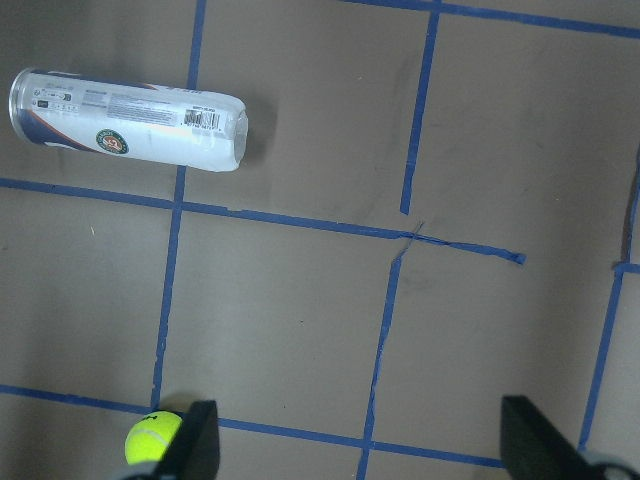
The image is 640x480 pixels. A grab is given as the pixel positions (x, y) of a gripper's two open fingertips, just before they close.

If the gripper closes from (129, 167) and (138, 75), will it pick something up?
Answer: Yes

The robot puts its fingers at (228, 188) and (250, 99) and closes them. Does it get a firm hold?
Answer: No

